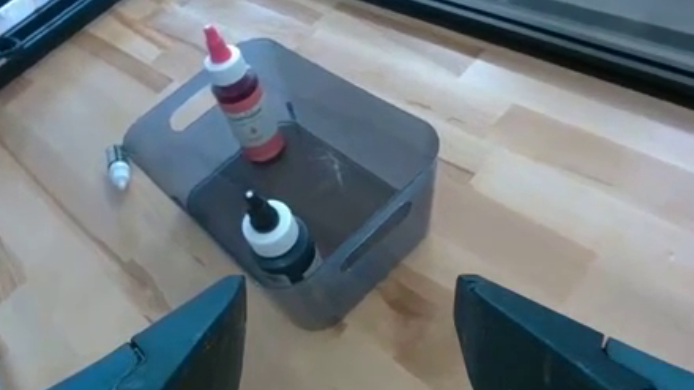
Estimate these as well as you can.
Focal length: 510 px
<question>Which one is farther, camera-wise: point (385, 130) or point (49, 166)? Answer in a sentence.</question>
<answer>For point (385, 130) versus point (49, 166), the deeper object is point (49, 166).</answer>
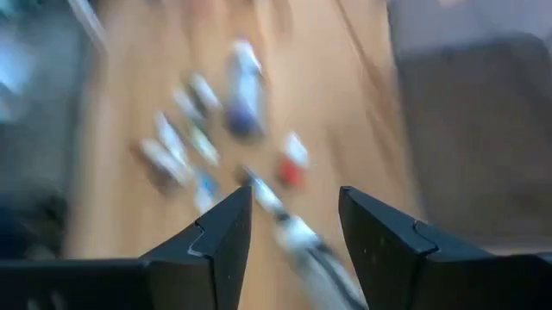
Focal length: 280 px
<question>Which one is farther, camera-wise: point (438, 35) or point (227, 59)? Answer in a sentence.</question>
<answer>For point (438, 35) versus point (227, 59), the deeper object is point (227, 59).</answer>
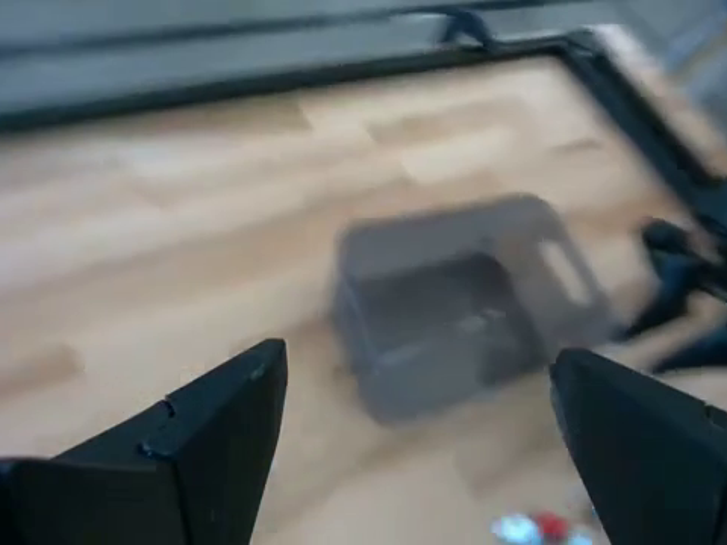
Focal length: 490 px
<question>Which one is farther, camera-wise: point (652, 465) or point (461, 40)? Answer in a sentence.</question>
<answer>For point (652, 465) versus point (461, 40), the deeper object is point (461, 40).</answer>
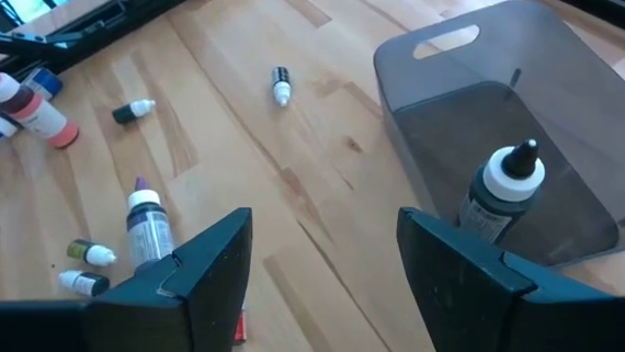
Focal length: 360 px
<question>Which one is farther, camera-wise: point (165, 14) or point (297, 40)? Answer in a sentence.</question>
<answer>For point (165, 14) versus point (297, 40), the deeper object is point (165, 14).</answer>
